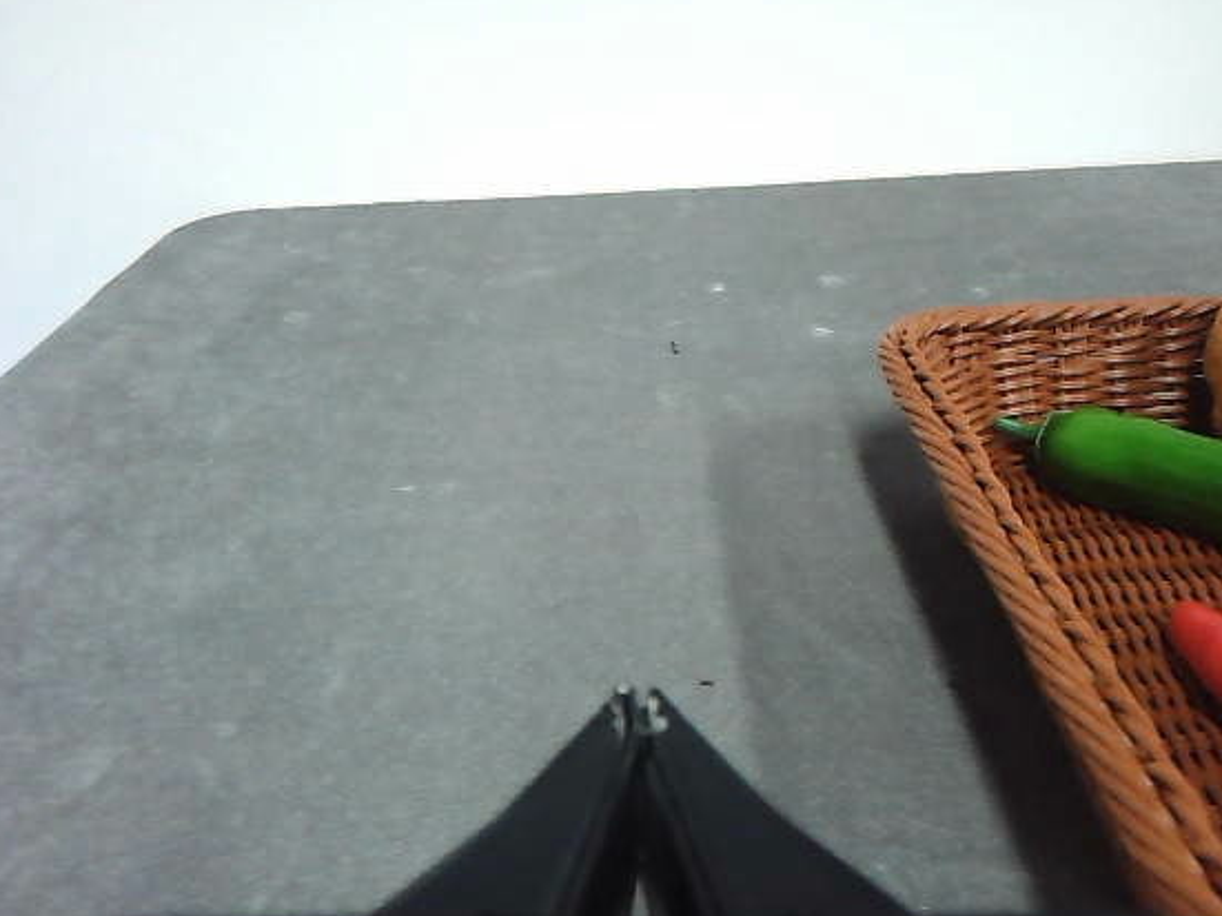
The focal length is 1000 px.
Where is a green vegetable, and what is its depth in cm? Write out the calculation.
Position in the image: (1136, 464)
Endpoints: (1156, 521), (1185, 431)
Size in pixels = √((1185 − 1156)² + (521 − 431)²) = 95 px
Actual size ≈ 3.0 cm
Depth = focal length × actual size / size in pixels = 1000 × 3.0 / 95 = 31.6 cm
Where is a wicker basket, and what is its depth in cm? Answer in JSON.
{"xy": [1194, 846], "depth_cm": 17.6}
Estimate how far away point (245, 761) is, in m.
0.281
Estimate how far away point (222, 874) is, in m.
0.251
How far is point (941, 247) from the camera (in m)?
0.605
